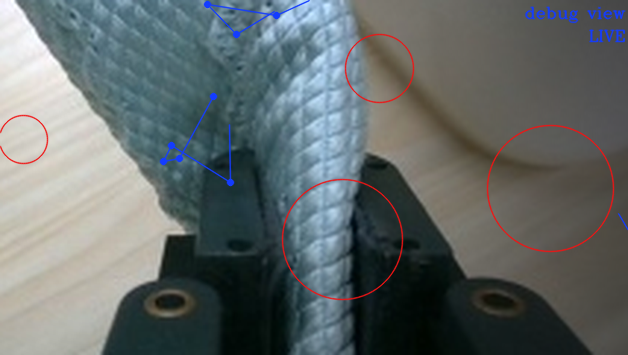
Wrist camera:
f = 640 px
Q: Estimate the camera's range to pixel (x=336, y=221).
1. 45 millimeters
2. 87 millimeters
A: 2.
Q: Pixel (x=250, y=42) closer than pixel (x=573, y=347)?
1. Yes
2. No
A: 2.
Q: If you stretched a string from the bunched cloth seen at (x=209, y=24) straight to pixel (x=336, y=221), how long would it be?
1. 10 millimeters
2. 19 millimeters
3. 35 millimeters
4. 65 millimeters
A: 3.
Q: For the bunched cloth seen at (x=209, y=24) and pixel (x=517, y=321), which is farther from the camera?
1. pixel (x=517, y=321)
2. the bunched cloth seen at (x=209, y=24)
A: 2.
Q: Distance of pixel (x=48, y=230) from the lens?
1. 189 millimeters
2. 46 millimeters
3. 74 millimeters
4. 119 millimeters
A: 1.
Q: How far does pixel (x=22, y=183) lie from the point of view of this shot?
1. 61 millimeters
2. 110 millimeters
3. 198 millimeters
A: 3.
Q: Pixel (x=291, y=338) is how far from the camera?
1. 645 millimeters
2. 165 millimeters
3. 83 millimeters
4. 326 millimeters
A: 3.
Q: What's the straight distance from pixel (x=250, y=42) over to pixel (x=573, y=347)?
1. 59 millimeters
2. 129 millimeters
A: 1.
